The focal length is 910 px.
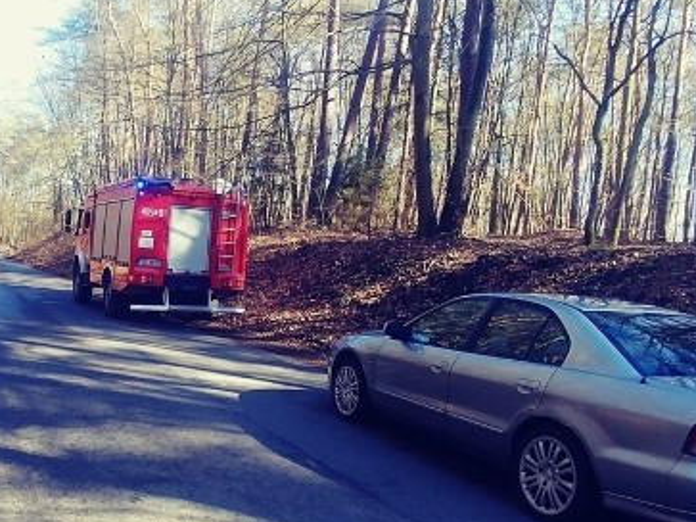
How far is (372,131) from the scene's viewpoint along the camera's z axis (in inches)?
979

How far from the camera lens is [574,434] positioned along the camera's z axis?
619 cm

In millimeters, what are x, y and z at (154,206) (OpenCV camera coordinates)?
(-3609, -1021, 16542)

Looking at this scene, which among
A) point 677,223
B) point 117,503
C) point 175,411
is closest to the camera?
point 117,503

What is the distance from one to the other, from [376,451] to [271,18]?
25.8ft

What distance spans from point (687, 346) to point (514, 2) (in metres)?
24.4

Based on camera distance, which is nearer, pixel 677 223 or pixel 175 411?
pixel 175 411

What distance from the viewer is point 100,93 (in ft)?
139

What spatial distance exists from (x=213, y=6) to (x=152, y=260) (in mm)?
17048

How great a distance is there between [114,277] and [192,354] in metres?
5.19

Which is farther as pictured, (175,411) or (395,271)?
(395,271)

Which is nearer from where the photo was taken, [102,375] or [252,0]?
[102,375]

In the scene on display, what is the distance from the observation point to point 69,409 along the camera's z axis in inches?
331

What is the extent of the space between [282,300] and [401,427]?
10.3 m

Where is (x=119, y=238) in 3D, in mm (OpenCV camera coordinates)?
(-4516, -443, 17478)

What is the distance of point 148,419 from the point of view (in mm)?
8202

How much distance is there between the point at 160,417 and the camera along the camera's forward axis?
27.3 ft

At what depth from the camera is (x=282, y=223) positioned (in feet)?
94.1

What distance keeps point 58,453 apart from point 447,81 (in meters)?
21.3

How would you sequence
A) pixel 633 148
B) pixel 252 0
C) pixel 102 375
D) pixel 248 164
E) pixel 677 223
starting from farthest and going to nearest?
pixel 677 223
pixel 248 164
pixel 633 148
pixel 252 0
pixel 102 375

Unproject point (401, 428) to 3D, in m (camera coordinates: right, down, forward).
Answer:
(0.48, 1.57, 8.62)

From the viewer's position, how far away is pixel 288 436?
7.97 m

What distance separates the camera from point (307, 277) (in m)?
19.2
